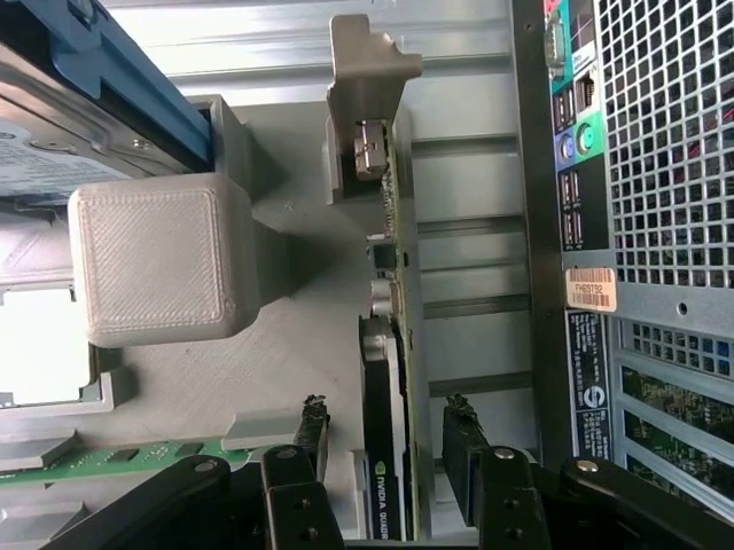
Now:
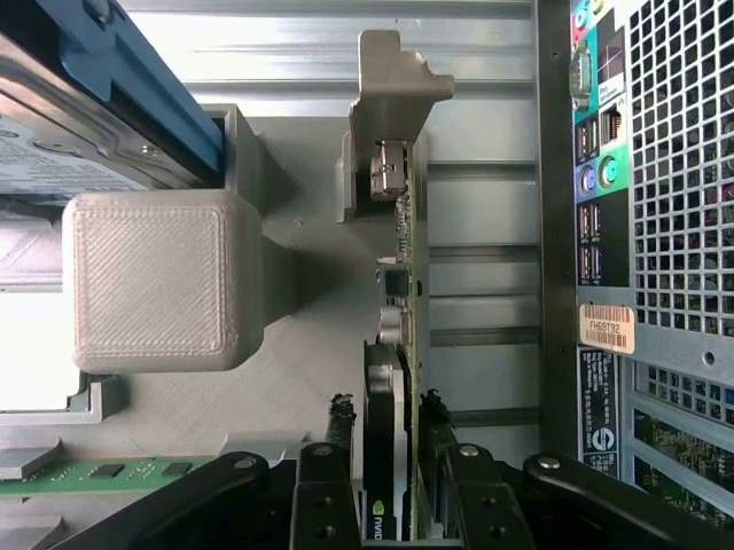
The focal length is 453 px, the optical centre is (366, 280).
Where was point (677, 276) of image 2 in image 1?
[651, 234]
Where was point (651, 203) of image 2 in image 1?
[625, 166]
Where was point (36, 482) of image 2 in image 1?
[56, 470]
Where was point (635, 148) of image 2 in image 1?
[609, 113]
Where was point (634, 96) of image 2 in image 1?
[605, 63]
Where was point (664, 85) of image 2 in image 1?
[632, 50]
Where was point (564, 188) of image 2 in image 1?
[545, 157]
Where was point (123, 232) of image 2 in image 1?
[124, 216]
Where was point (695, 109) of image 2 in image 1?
[660, 72]
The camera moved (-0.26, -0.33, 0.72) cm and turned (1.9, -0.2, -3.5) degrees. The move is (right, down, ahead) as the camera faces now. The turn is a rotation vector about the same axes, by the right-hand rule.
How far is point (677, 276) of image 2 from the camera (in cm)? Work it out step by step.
Match in image 1: (651, 234)
Lens distortion: small
Without the rotation = (651, 234) rotated by (-1.9, 0.2, 3.5) degrees = (654, 267)
Shift in x = 654 − 677 = -23 px
Pixels from centre = 654 − 366 = 288 px
Depth = (focal length × move right − pixels from centre × move ahead) / shift = (453 × (-0.26) − 288 × 0.72) / (-23) = (-117.78 − 207.36) / (-23) = -325.14 / (-23) = 14.1 cm
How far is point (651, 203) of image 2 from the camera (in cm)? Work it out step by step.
Match in image 1: (625, 166)
Lens distortion: small
Without the rotation = (625, 166) rotated by (-1.9, 0.2, 3.5) degrees = (631, 198)
Shift in x = 631 − 651 = -20 px
Pixels from centre = 631 − 366 = 265 px
Depth = (focal length × move right − pixels from centre × move ahead) / shift = (453 × (-0.26) − 265 × 0.72) / (-20) = (-117.78 − 190.8) / (-20) = -308.58 / (-20) = 15.4 cm
